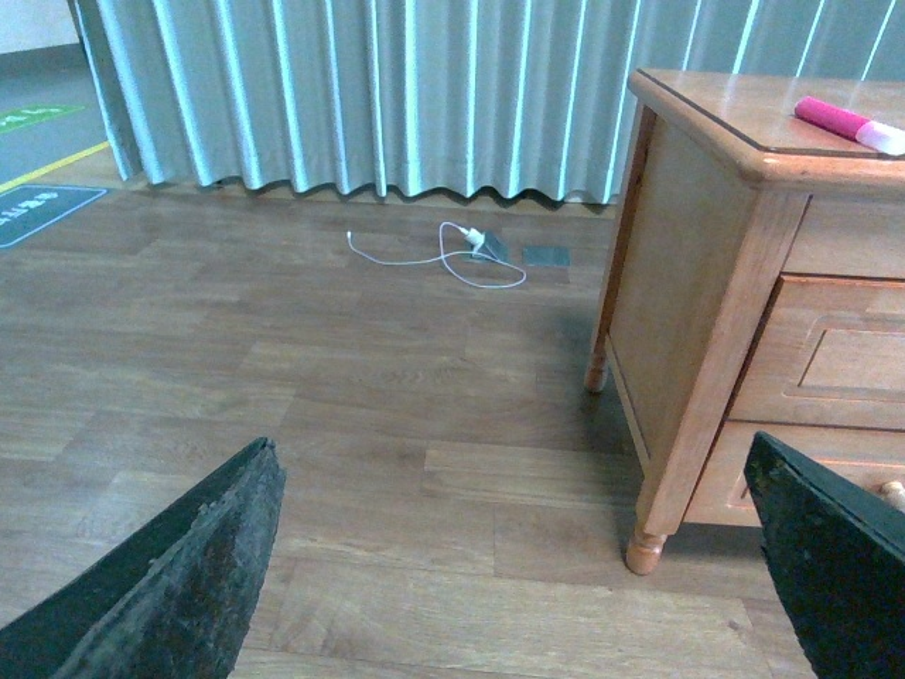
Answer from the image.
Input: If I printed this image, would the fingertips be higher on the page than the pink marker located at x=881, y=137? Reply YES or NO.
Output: NO.
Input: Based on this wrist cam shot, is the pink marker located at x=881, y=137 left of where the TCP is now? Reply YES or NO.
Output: NO
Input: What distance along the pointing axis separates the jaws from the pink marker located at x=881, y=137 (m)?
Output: The fingertips would draw even with the pink marker located at x=881, y=137 after a forward move of 0.333 meters.
